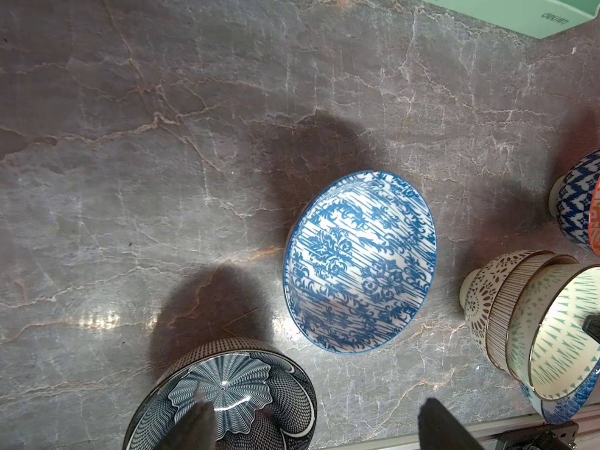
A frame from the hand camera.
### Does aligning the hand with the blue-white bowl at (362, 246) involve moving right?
yes

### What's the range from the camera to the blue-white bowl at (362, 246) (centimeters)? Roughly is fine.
24 cm

